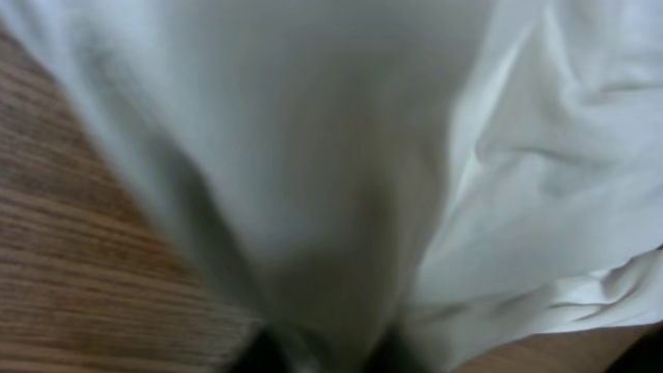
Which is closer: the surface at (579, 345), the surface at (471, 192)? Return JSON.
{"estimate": "surface at (471, 192)"}
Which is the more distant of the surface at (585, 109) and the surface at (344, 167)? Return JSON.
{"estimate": "surface at (585, 109)"}
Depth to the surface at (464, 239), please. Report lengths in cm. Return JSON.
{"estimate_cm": 11.6}
